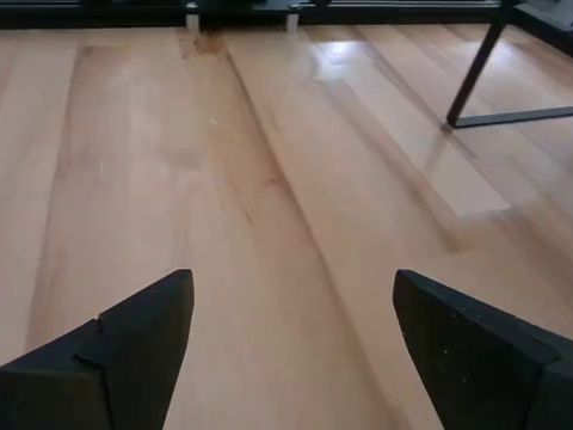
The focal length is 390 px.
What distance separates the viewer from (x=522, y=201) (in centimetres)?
25.8

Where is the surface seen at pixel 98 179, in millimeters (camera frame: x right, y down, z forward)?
(-113, -21, 225)

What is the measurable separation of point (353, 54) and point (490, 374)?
377mm

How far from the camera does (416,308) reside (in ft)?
0.315

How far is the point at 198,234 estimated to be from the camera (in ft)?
0.672

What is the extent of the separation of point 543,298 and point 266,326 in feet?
0.472

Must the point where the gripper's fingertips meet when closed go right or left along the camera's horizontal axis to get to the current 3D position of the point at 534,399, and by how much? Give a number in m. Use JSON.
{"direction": "right", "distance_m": 0.034}

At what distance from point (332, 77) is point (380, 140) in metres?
0.101

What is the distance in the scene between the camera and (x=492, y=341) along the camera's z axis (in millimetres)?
70

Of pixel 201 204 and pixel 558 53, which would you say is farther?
pixel 558 53

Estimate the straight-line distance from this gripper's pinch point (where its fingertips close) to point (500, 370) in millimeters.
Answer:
53

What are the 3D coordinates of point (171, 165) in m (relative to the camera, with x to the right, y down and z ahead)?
(-0.073, -0.031, 0.242)

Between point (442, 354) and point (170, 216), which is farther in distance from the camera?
point (170, 216)

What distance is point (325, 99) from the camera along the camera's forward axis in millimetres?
324

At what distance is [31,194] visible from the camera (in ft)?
0.689

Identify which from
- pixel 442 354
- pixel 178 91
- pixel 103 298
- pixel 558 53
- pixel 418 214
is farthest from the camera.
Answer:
pixel 558 53

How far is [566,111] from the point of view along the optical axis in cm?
35.6

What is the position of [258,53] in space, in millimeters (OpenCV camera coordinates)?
(-28, -157, 374)

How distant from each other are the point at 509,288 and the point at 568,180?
12.8 centimetres

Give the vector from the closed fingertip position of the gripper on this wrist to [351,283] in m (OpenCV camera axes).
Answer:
(0.028, 0.015, 0.085)

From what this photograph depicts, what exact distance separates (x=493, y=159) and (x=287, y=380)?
228mm

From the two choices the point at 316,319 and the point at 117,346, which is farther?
the point at 316,319

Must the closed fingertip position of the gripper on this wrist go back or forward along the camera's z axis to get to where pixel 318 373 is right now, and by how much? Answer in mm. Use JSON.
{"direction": "forward", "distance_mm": 51}

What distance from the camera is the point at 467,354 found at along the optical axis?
0.077 meters

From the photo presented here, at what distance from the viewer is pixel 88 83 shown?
30.2 centimetres

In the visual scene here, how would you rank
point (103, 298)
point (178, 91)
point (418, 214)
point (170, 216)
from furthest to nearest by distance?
point (178, 91)
point (418, 214)
point (170, 216)
point (103, 298)

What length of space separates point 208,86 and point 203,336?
0.221 metres
